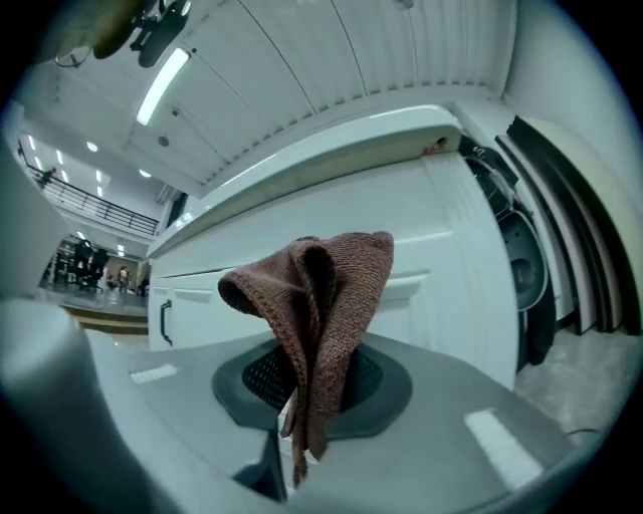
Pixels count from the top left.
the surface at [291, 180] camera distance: 184 millimetres
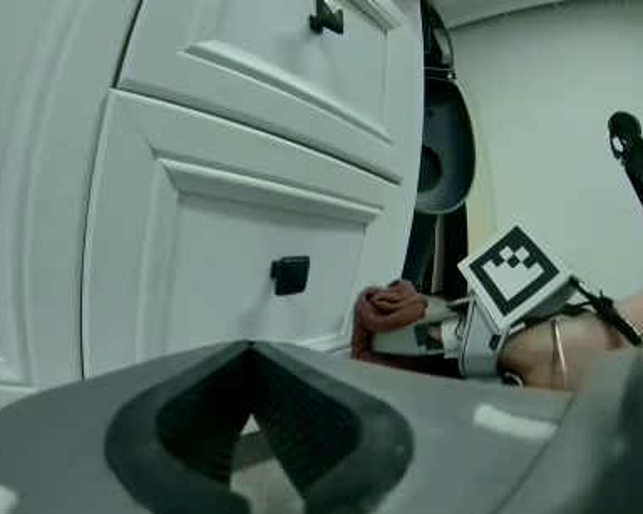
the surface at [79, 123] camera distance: 77 millimetres
